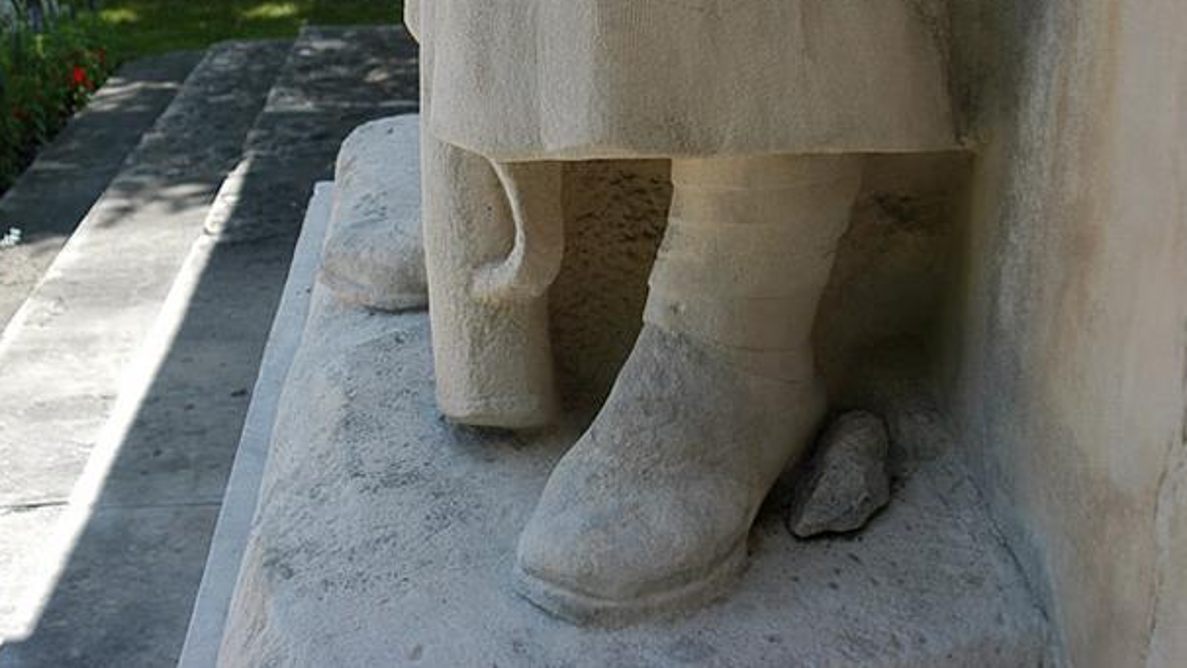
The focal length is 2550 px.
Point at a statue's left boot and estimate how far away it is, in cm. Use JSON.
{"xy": [696, 398], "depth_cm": 211.3}
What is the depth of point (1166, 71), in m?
1.999
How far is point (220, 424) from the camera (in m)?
2.587
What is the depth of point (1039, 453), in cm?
207.5
